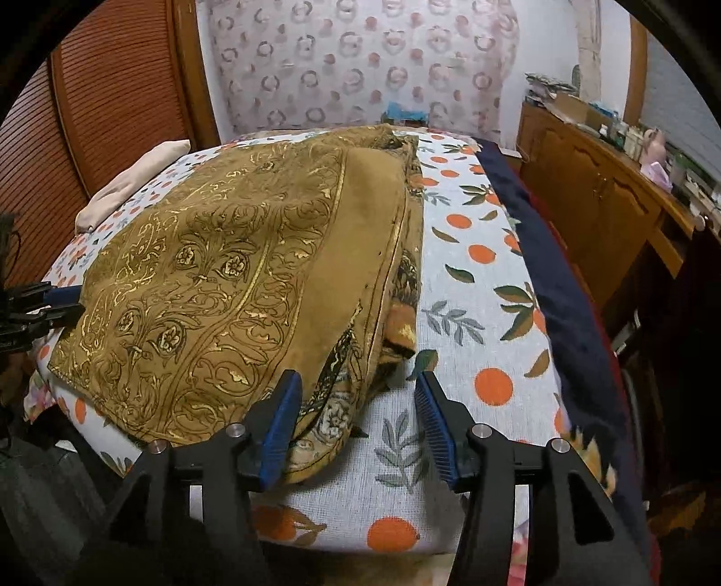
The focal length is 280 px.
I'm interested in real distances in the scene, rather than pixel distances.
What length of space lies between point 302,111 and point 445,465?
92.77 inches

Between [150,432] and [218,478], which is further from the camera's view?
[150,432]

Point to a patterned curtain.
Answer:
(361, 63)

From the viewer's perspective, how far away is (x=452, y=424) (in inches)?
3.13

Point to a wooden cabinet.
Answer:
(600, 199)

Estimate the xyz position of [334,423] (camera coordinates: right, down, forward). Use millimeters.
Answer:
(-9, 45, 101)

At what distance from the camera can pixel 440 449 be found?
0.08 m

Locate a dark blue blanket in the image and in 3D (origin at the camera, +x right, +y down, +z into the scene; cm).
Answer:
[554,289], at (44.8, -4.1, 52.0)

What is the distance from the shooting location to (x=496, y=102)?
1424mm

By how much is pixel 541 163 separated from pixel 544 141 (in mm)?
153

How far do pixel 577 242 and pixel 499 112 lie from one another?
1.19 m

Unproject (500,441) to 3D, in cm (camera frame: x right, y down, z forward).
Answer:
(4.2, 3.9, 6.7)

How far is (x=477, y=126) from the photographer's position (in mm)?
1609

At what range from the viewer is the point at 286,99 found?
5.529ft

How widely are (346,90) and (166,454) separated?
226.4 cm

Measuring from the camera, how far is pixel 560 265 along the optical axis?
0.56 m

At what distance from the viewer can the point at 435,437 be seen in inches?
3.33

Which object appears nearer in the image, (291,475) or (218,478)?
(218,478)

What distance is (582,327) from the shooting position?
1.453 feet

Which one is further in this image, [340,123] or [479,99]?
[340,123]
